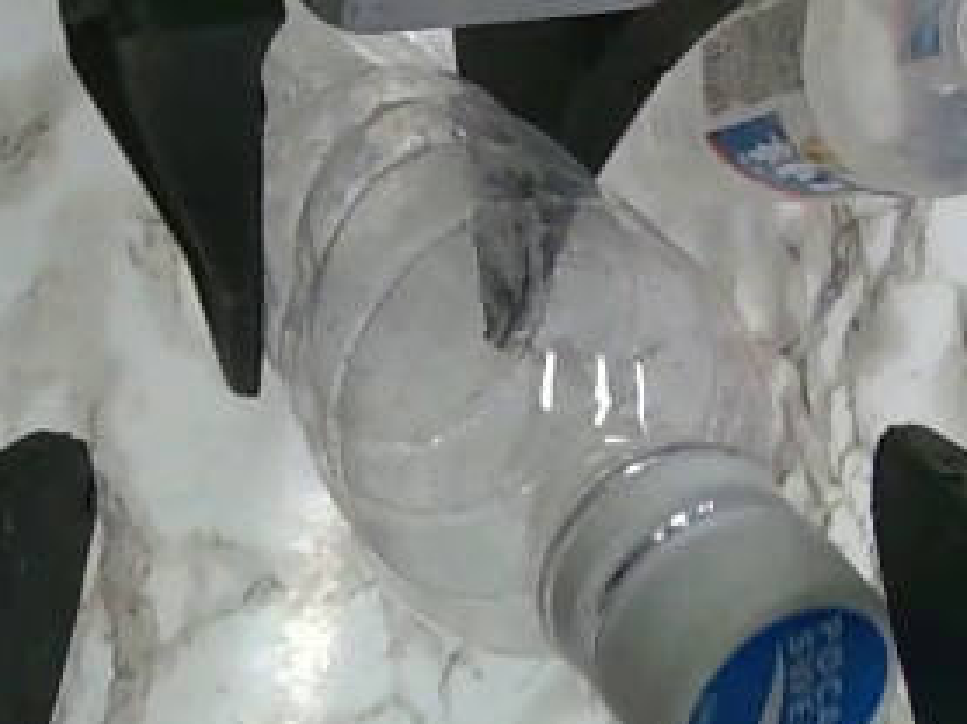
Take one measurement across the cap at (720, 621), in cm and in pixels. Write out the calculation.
Real size ≈ 2.8 cm
Endpoints: (615, 720), (816, 531)
Size in pixels = √((816 − 615)² + (720 − 531)²) = 276 px
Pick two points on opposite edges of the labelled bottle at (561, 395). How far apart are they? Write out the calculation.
Real size ≈ 5.8 cm
Endpoints: (398, 586), (684, 254)
Size in pixels = √((684 − 398)² + (586 − 254)²) = 438 px
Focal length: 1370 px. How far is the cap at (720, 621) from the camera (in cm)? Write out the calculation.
Distance from the camera = focal length × real size / size in pixels = 1370 × 2.8 / 276 = 13.9 cm
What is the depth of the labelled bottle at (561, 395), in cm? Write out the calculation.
Distance from the camera = focal length × real size / size in pixels = 1370 × 5.8 / 438 = 18.1 cm
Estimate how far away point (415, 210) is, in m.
0.199
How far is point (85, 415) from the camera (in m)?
0.427
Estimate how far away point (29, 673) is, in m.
0.131
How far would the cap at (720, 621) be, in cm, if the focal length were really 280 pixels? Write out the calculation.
Distance from the camera = focal length × real size / size in pixels = 280 × 2.8 / 276 = 2.8 cm
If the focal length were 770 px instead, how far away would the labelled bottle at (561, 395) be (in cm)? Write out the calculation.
Distance from the camera = focal length × real size / size in pixels = 770 × 5.8 / 438 = 10.2 cm
